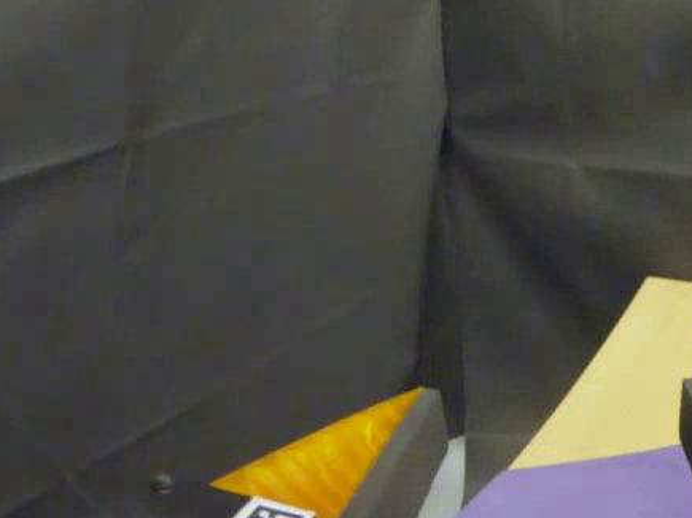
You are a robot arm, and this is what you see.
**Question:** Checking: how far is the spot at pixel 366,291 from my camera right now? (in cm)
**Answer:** Around 93.7 cm

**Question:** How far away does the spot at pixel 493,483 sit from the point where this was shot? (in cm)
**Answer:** Around 43.4 cm

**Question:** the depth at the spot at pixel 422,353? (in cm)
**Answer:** Around 106.2 cm

